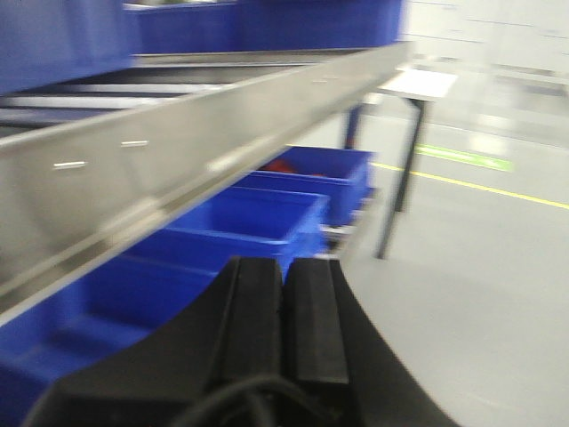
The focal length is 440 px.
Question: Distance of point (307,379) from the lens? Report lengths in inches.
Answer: 3.0

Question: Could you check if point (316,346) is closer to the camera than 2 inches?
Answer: No

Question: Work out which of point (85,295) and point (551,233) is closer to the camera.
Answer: point (85,295)

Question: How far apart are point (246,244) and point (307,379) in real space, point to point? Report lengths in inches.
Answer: 36.0

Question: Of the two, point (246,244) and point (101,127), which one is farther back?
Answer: point (246,244)

